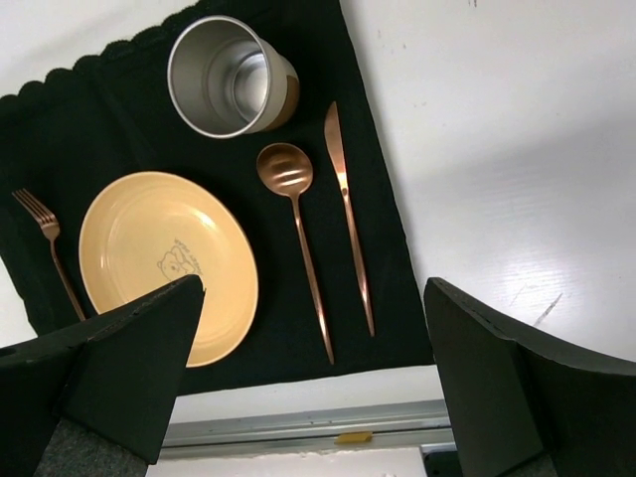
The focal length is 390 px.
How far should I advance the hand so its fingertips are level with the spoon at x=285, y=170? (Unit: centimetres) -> Still 17.8 centimetres.
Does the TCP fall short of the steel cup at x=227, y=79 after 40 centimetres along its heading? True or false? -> false
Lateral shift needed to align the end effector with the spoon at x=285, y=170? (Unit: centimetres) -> From here, 3.1 centimetres left.
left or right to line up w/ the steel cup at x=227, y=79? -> Going by the photo, left.
